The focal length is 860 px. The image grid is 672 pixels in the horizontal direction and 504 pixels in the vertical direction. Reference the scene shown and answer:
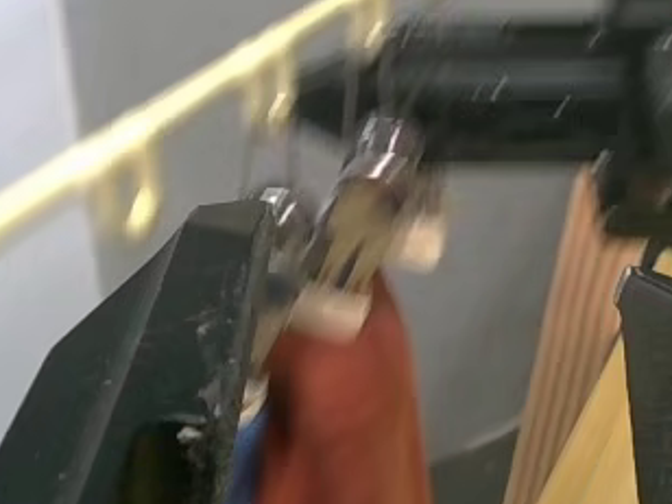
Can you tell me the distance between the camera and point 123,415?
6.5 cm

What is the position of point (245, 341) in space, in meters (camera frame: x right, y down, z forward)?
(-0.008, 0.008, 0.073)

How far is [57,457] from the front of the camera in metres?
0.063

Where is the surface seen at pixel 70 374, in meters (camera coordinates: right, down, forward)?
(-0.021, 0.010, 0.070)

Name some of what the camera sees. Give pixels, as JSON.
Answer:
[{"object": "clip", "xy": [378, 193]}, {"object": "red sock", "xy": [348, 452]}]

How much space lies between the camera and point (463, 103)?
16.3 cm

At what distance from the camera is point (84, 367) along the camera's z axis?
7.1cm

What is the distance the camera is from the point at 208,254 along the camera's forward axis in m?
0.081

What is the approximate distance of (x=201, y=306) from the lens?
0.074m

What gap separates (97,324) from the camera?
75 mm

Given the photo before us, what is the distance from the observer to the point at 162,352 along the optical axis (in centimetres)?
7.0
